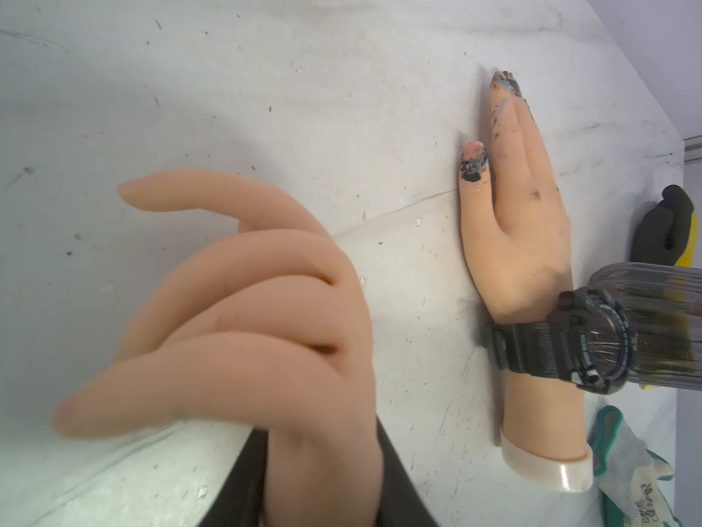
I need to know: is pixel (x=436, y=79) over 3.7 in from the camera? Yes
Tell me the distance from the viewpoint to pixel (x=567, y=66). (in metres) 0.301 m
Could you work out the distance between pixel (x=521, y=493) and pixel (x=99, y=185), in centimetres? 32.6 cm
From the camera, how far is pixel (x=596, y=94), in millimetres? 337 mm
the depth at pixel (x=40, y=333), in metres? 0.086 m
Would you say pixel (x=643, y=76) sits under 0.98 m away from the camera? Yes
